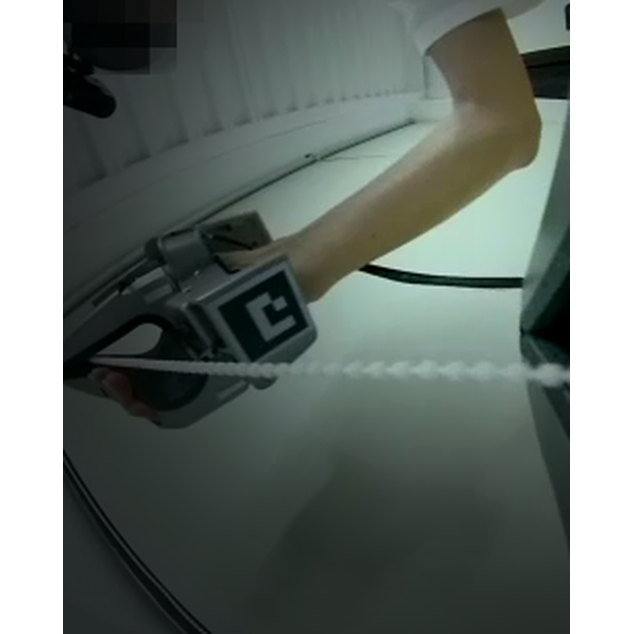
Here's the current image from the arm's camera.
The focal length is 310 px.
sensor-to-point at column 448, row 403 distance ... 0.31 meters.
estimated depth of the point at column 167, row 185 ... 1.17 meters.
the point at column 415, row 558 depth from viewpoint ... 0.21 meters.
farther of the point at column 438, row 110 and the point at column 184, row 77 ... The point at column 438, row 110.
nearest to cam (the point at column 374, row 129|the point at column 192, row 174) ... The point at column 192, row 174.
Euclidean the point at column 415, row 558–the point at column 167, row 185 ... 1.38 meters.
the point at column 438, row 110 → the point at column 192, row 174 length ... 2.43 meters.
